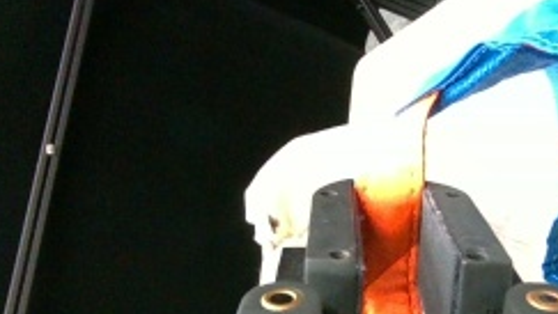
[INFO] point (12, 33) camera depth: 4.0 ft
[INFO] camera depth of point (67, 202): 3.9 ft
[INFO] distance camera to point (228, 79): 4.7 ft
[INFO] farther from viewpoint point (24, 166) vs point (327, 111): point (327, 111)
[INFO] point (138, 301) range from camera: 4.0 ft
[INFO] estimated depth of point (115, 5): 4.4 ft
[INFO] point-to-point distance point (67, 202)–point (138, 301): 0.9 ft
